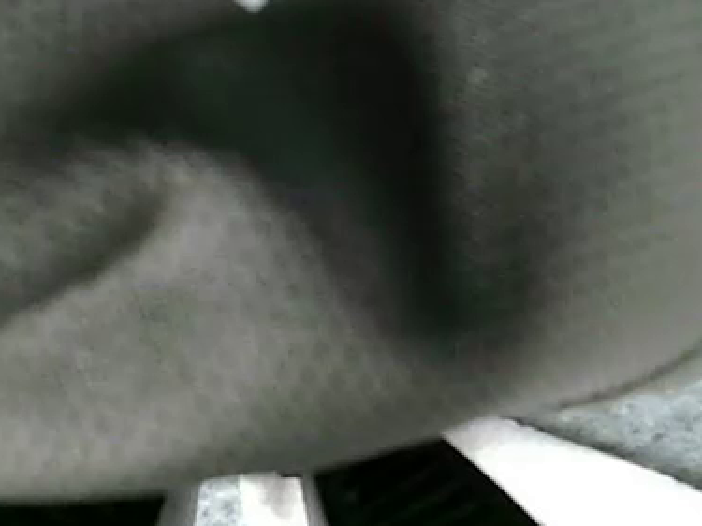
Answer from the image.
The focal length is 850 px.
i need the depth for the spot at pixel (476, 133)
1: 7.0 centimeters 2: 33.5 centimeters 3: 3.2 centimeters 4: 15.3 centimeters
1
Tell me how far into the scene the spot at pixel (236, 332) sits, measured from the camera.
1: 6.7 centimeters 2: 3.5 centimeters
1
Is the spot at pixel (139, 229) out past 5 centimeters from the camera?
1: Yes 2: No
1
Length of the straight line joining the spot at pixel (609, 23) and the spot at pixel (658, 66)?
0.5 centimeters
